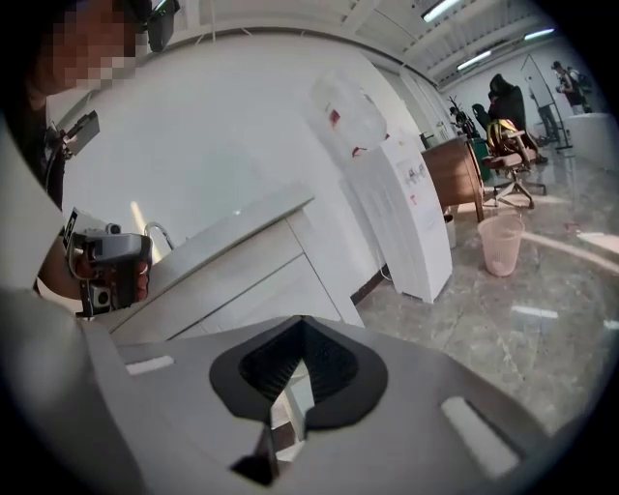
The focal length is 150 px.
I need to know: is the spot at pixel 317,176 over 70 centimeters from the camera? Yes.
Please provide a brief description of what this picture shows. A wide-angle view over a grey gripper shows a bright indoor room with a white counter, a water dispenser, a waste bin, an office chair and several people.
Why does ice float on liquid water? Ice floats because it is less dense than liquid water.
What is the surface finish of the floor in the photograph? Glossy, grey and marbled
How much distance separates the camera from the cabinet @ 242,276? 30.3 centimeters.
